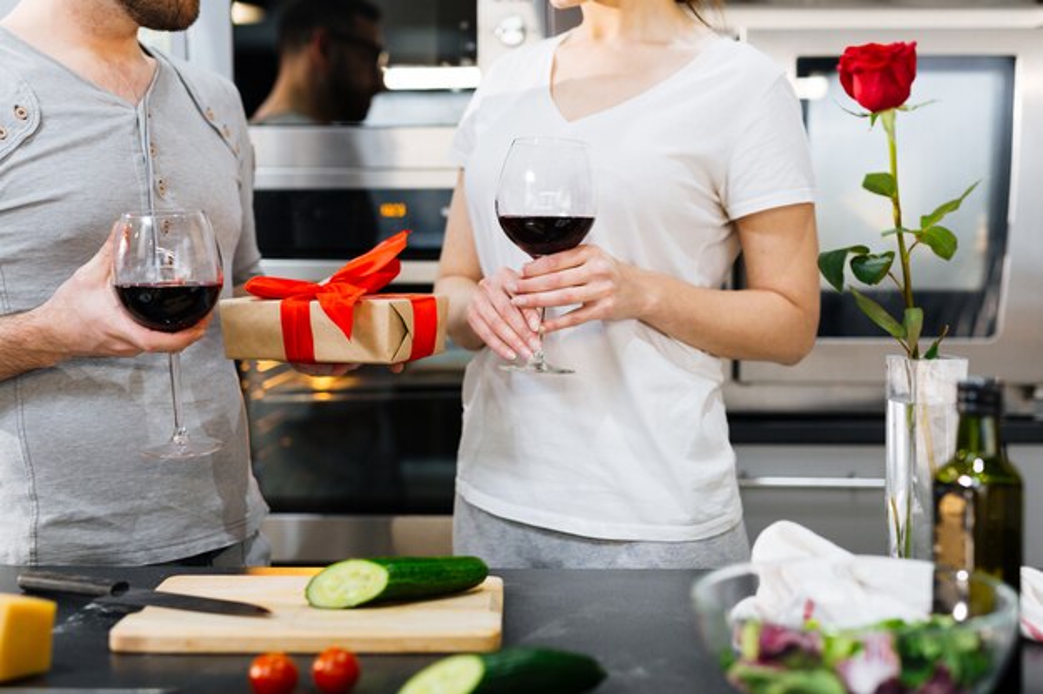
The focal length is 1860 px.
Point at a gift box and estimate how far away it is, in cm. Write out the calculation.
Pixel: (337, 317)
Opposite edges: (222, 323), (447, 308)
Apparent span = √((447 − 222)² + (323 − 308)²) = 225 px
Physical span ≈ 20.8 cm
Depth = focal length × physical span ÷ apparent span = 1860 × 20.8 ÷ 225 = 171.9 cm
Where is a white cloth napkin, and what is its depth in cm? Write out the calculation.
Pixel: (830, 583)
Opposite edges: (758, 573), (930, 594)
Apparent span = √((930 − 758)² + (594 − 573)²) = 173 px
Physical span ≈ 12.4 cm
Depth = focal length × physical span ÷ apparent span = 1860 × 12.4 ÷ 173 = 133.3 cm
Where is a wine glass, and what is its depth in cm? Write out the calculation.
Pixel: (169, 293)
Opposite edges: (162, 212), (185, 456)
Apparent span = √((185 − 162)² + (456 − 212)²) = 245 px
Physical span ≈ 21.2 cm
Depth = focal length × physical span ÷ apparent span = 1860 × 21.2 ÷ 245 = 160.9 cm
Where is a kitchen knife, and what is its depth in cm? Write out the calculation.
Pixel: (129, 594)
Opposite edges: (19, 578), (269, 611)
Apparent span = √((269 − 19)² + (611 − 578)²) = 252 px
Physical span ≈ 20.5 cm
Depth = focal length × physical span ÷ apparent span = 1860 × 20.5 ÷ 252 = 151.3 cm
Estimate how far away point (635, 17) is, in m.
1.96
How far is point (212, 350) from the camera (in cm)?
194.3
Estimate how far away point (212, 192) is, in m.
1.98
